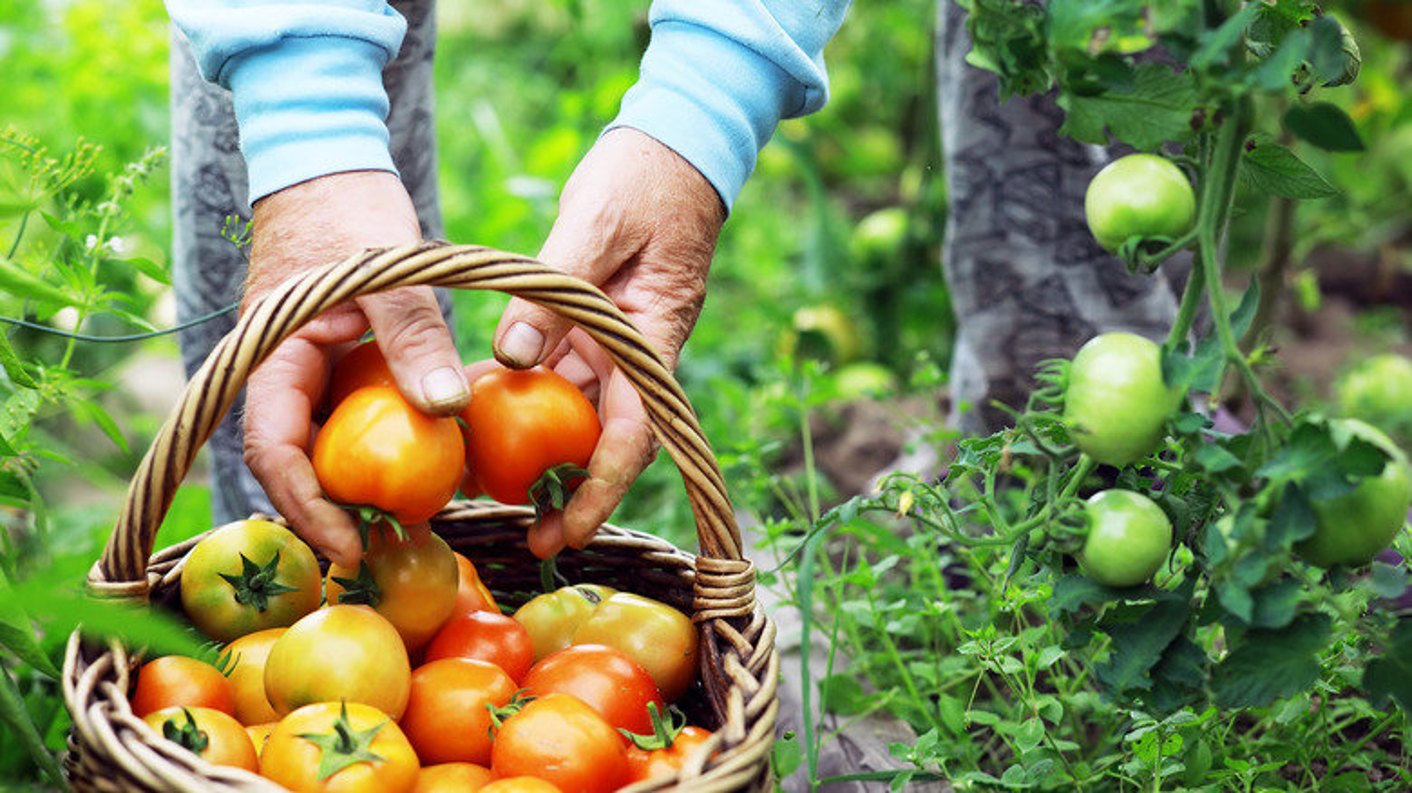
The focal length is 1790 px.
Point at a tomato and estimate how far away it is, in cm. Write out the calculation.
Location: (388, 455)
Endpoints: (319, 431), (460, 478)
Size in the image = √((460 - 319)² + (478 - 431)²) = 149 px
Physical size ≈ 7.2 cm
Depth = focal length × physical size / size in the image = 1790 × 7.2 / 149 = 86.5 cm
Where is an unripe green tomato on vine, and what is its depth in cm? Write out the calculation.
Location: (1139, 200)
Endpoints: (1085, 209), (1193, 192)
Size in the image = √((1193 - 1085)² + (209 - 192)²) = 109 px
Physical size ≈ 4.9 cm
Depth = focal length × physical size / size in the image = 1790 × 4.9 / 109 = 80.5 cm
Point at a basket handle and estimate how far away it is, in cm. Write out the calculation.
Location: (393, 276)
Endpoints: (171, 411), (665, 368)
Size in the image = √((665 - 171)² + (411 - 368)²) = 496 px
Physical size ≈ 23.3 cm
Depth = focal length × physical size / size in the image = 1790 × 23.3 / 496 = 84.1 cm
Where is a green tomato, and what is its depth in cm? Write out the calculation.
Location: (1117, 399)
Endpoints: (1114, 464), (1121, 332)
Size in the image = √((1121 - 1114)² + (464 - 332)²) = 132 px
Physical size ≈ 5.8 cm
Depth = focal length × physical size / size in the image = 1790 × 5.8 / 132 = 78.7 cm
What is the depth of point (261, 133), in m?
0.994
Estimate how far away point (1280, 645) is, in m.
0.788
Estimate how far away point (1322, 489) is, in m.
0.753
